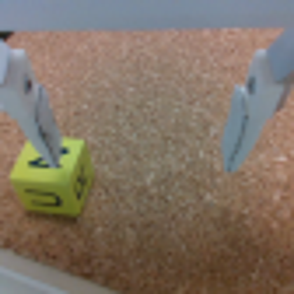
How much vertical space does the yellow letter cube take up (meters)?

0.035 metres.

